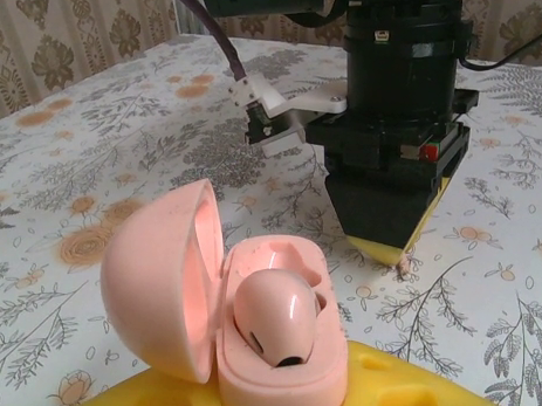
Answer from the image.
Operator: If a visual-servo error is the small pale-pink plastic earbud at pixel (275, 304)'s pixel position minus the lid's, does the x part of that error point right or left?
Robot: right
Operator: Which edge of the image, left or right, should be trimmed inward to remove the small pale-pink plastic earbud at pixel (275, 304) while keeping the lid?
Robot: right
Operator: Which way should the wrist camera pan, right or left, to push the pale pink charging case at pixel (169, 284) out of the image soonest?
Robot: right
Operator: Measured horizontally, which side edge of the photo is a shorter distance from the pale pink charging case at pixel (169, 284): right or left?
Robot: left
